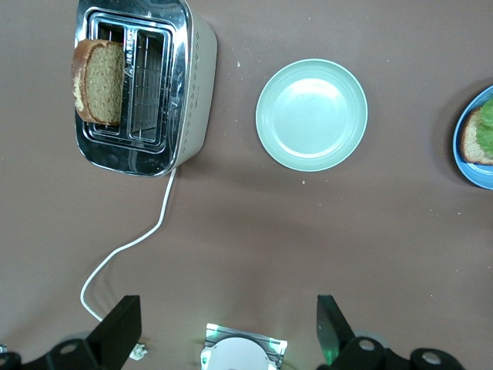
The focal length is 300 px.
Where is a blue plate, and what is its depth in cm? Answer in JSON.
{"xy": [480, 173], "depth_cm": 54.9}
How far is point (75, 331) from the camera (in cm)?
76.2
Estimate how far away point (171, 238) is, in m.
0.659
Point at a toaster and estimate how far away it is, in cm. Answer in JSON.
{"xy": [170, 45], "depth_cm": 37.2}
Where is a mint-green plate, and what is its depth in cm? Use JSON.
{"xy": [312, 107], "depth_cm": 54.7}
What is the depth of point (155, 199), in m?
0.635
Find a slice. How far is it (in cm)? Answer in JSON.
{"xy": [98, 62], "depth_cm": 36.1}
